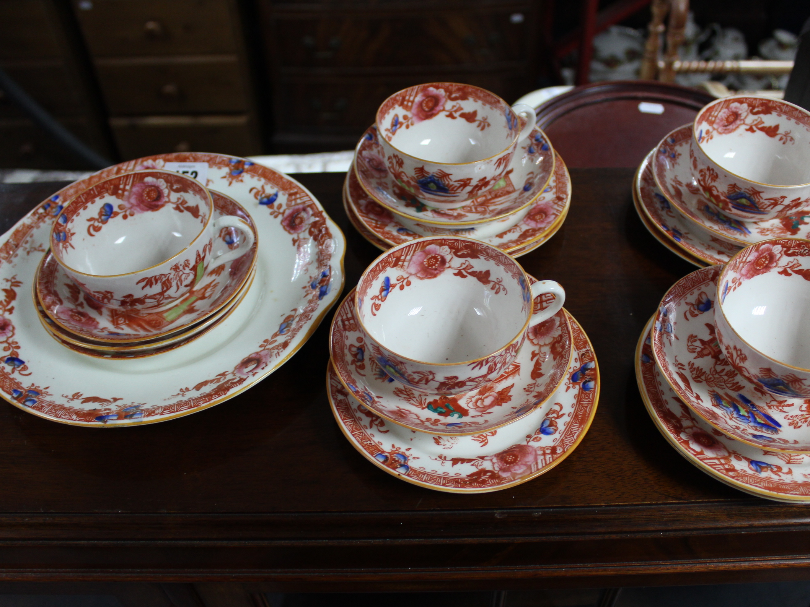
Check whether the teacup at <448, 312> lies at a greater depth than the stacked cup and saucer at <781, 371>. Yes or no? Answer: yes
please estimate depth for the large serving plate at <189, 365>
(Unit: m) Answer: 0.481 m or so.
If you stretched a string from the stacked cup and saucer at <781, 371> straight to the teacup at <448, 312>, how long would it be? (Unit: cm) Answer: Roughly 18.2 cm.
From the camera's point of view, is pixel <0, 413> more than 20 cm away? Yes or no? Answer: yes
